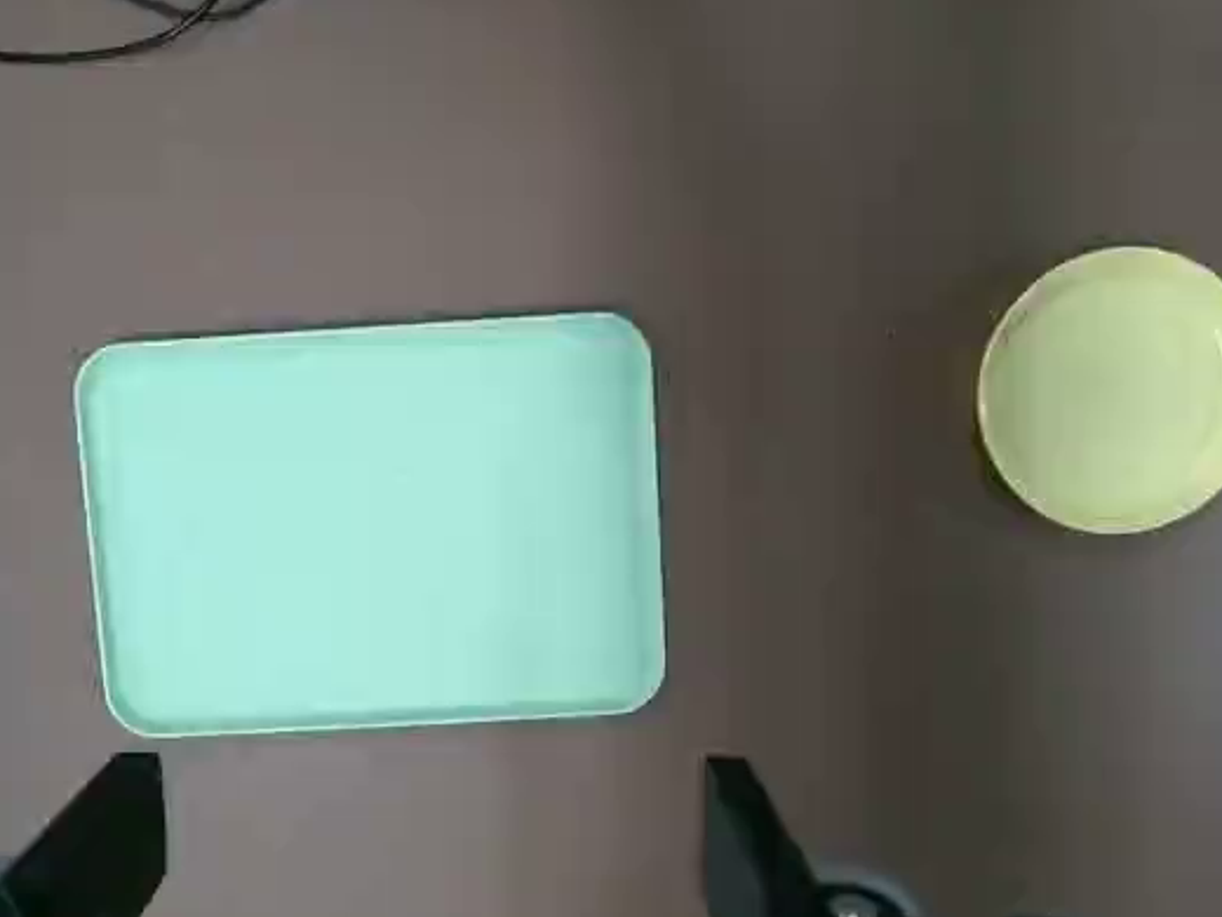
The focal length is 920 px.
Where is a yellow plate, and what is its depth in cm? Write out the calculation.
Position in the image: (1105, 379)
Endpoints: (1105, 250), (1105, 532)
Size in pixels = 532 - 250 = 282 px
Physical size: about 18.4 cm
Distance from the camera = focal length * physical size / size in pixels = 920 * 18.4 / 282 = 60.0 cm
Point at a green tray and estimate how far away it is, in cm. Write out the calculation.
Position in the image: (358, 525)
Endpoints: (89, 546), (657, 510)
Size in pixels = sqrt((657 - 89)^2 + (546 - 510)^2) = 569 px
Physical size: about 38.6 cm
Distance from the camera = focal length * physical size / size in pixels = 920 * 38.6 / 569 = 62.4 cm
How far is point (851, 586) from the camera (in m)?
0.616
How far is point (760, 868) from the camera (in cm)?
10.7
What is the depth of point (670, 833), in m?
0.633
